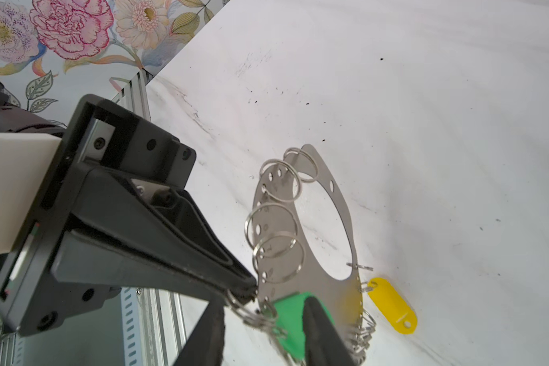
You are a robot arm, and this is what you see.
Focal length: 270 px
If the camera photo were rotated 180 degrees, which side of the yellow tag @ (397, 311) would the green tag @ (288, 307) appear on: right or left?
Right

The yellow tag @ (397, 311) would fall on which page of a book spread, right or left, if the image is printed as-is?
Right

Should the photographer's focus distance for the yellow tag @ (397, 311) be set farther or nearer compared with that for the green tag @ (288, 307)?
Farther

